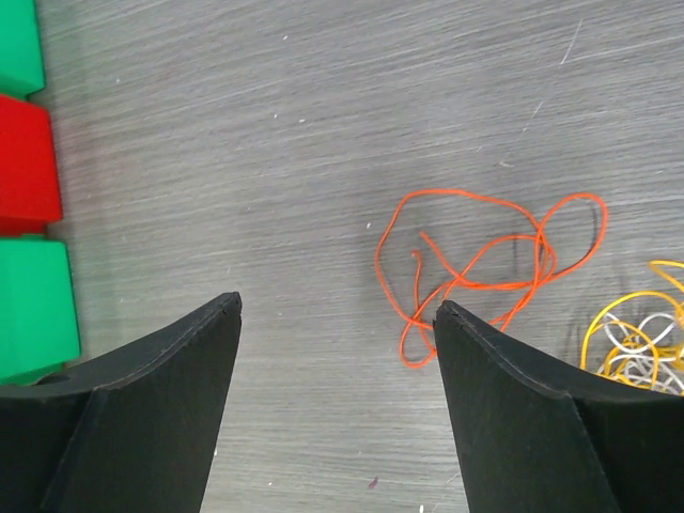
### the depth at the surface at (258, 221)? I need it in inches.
12.3 in

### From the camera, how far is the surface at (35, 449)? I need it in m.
0.055 m

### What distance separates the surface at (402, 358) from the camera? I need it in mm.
281 mm

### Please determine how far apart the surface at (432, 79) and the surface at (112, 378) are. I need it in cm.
26.3 cm

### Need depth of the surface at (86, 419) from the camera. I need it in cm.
6.1 cm

